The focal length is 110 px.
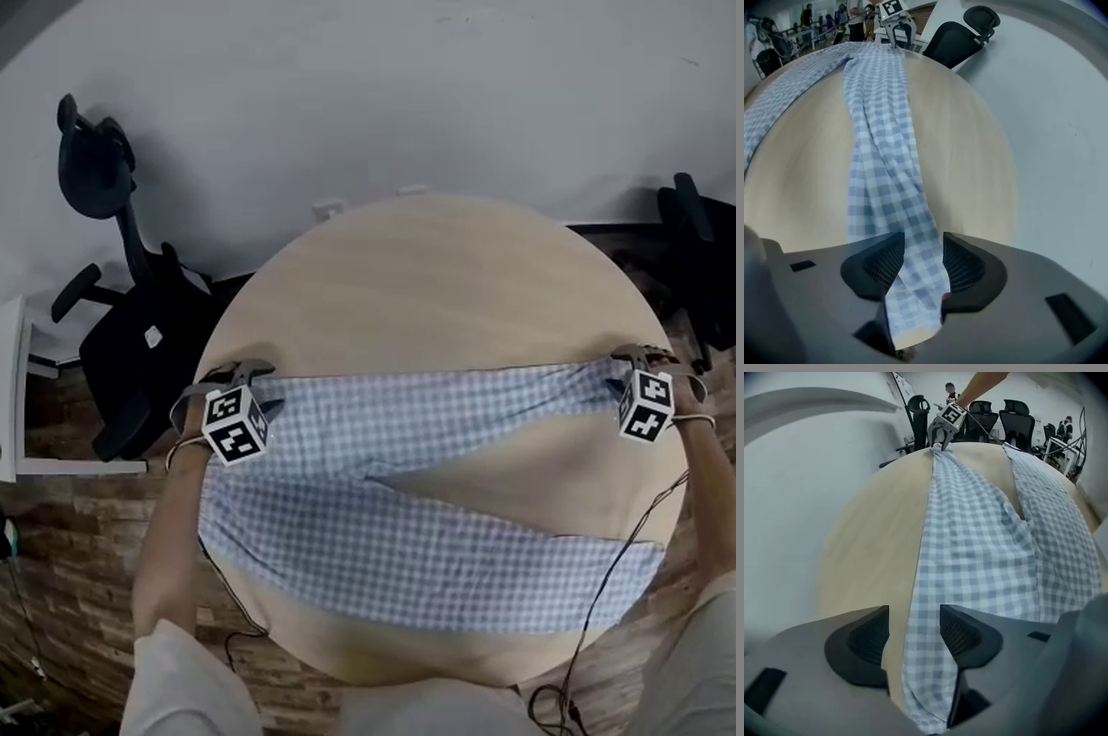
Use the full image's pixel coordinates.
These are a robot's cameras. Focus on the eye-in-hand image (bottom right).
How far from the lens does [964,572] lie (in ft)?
0.459

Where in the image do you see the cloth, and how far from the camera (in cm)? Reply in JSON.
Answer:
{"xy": [971, 536], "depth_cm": 16.1}

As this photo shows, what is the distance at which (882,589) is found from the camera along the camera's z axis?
0.498ft

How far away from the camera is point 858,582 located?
166 mm

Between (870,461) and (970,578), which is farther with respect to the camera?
(870,461)

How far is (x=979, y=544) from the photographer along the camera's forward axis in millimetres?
153

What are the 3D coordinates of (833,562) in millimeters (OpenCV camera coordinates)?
(-222, 20, 205)

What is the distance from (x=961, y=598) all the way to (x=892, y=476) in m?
0.427

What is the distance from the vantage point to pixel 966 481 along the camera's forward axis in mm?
228

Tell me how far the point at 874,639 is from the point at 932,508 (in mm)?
218

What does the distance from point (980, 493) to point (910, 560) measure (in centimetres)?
20.2

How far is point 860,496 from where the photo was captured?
0.326 meters

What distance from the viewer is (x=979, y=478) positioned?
23.0cm

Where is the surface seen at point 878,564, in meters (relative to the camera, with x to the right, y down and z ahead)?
(-0.081, 0.019, 0.172)

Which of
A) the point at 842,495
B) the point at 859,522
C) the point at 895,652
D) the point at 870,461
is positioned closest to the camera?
the point at 895,652

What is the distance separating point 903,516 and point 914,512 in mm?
25

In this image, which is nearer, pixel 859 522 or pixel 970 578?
pixel 970 578

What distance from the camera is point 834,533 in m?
0.260
